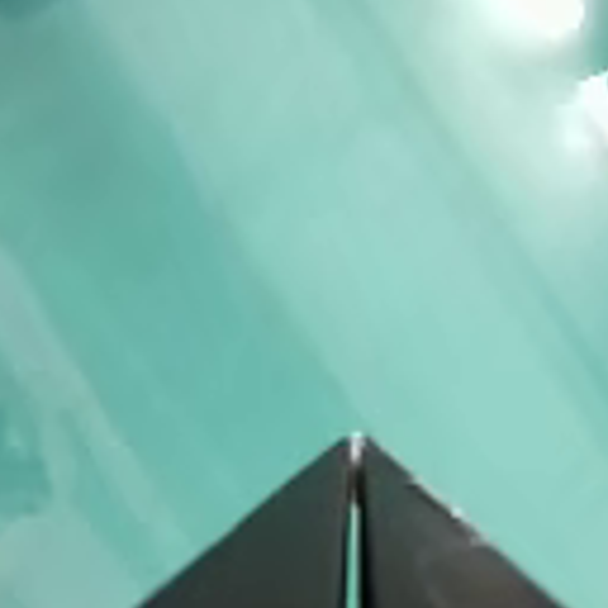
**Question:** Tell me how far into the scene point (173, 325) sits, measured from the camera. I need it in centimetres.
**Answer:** about 44.8 centimetres

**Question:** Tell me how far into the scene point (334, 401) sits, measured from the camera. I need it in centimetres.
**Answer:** about 46.6 centimetres

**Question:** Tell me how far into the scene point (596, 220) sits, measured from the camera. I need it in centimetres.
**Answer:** about 52.4 centimetres

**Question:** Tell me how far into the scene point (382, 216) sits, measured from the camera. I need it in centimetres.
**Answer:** about 48.7 centimetres

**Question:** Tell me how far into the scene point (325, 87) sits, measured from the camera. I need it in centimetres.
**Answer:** about 48.8 centimetres

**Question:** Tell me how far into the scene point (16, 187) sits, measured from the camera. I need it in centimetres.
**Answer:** about 43.7 centimetres

